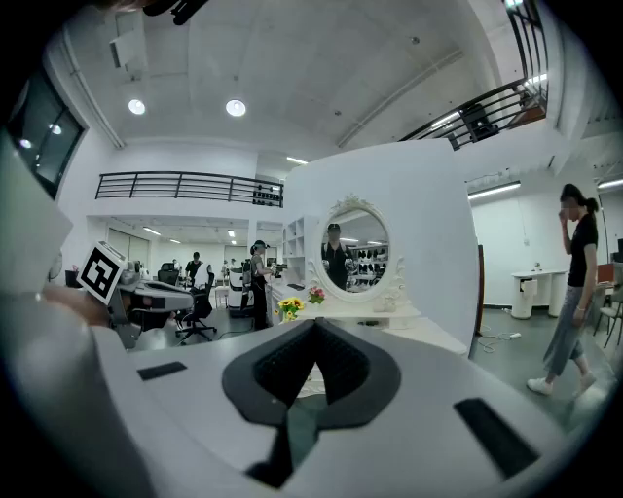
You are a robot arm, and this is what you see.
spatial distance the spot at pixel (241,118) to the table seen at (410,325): 5.99 metres
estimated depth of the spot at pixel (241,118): 3.44 metres
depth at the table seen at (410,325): 0.71 metres
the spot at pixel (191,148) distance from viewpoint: 3.27 metres
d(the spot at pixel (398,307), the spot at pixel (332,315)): 0.41 metres
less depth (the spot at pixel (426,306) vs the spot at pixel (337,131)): the spot at pixel (426,306)
